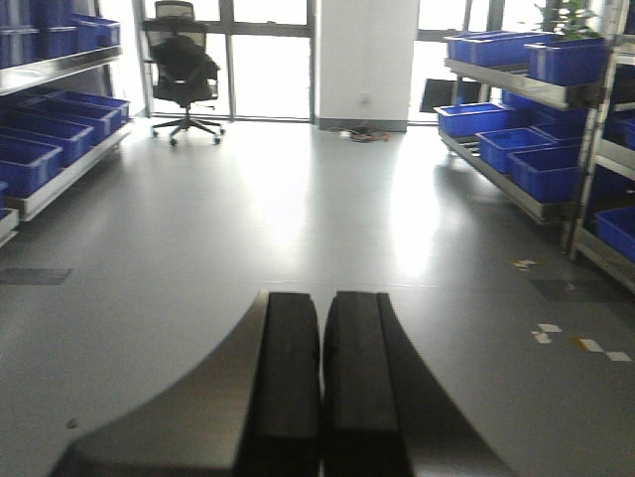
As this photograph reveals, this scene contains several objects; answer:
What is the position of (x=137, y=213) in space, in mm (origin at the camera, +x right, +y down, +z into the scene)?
(-913, -15, 2644)

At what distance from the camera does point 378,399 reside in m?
0.080

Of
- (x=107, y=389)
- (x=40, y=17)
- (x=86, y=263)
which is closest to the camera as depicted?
(x=107, y=389)

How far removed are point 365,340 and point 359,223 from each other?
255.8cm

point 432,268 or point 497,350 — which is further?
point 432,268

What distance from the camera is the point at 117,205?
2.745 m

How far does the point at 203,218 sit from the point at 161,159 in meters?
1.219

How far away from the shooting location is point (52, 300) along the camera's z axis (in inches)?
71.78

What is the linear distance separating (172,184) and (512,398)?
92.31 inches

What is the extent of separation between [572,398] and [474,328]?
38.7 centimetres

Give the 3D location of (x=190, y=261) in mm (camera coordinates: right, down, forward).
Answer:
(-512, 201, 2143)

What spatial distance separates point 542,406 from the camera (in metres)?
1.414

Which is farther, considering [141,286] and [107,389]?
[141,286]

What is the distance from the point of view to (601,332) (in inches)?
69.83

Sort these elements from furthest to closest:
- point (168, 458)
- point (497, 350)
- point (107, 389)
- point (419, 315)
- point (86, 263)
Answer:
point (86, 263), point (419, 315), point (497, 350), point (107, 389), point (168, 458)

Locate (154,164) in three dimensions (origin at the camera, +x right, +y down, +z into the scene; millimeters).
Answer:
(-1093, -369, 3514)

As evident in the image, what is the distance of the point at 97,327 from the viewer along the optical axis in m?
1.677

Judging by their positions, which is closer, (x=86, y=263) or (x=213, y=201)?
(x=86, y=263)

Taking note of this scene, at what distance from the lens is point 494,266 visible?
2224 millimetres

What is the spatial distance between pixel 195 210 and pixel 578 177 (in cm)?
192.3

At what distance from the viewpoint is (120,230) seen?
2425 millimetres

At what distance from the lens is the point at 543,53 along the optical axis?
7.474ft

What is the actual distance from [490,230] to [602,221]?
61.4cm
